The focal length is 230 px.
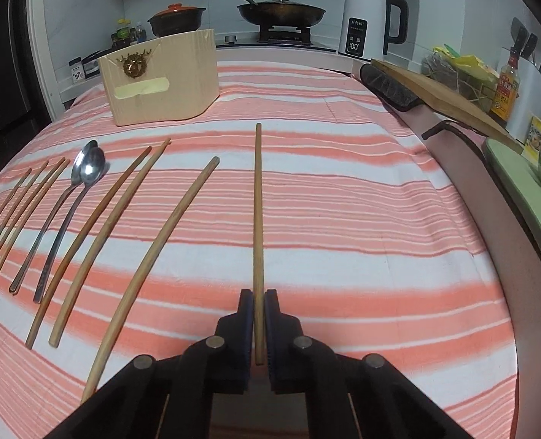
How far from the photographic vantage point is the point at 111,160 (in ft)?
0.732

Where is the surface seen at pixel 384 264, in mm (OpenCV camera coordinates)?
(76, 28, 140)

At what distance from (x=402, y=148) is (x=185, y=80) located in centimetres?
28.0

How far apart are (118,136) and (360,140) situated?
1.051 feet

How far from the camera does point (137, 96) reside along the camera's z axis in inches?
10.17

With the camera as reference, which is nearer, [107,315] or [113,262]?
[107,315]

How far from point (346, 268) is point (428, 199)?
0.385 ft

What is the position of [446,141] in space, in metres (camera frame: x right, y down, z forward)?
(0.193, -0.089, 0.191)

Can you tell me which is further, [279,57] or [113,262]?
[279,57]

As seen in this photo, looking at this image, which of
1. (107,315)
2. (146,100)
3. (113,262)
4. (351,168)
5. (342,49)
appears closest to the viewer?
(107,315)

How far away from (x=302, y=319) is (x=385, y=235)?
0.290 feet

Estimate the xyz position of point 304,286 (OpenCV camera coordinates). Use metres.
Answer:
(0.020, 0.038, 0.130)

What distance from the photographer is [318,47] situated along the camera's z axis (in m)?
0.575

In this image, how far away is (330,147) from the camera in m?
0.233

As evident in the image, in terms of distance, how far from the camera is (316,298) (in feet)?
0.411

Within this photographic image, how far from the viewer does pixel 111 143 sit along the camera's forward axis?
254mm

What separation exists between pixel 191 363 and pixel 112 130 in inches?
14.66

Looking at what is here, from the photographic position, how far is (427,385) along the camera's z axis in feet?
0.274

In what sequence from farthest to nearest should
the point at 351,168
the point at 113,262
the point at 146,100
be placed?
the point at 146,100 > the point at 351,168 > the point at 113,262

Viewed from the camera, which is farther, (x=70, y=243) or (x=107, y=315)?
(x=70, y=243)

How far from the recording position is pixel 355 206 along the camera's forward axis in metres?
0.176

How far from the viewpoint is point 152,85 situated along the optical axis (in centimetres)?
24.8

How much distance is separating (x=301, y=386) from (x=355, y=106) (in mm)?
362
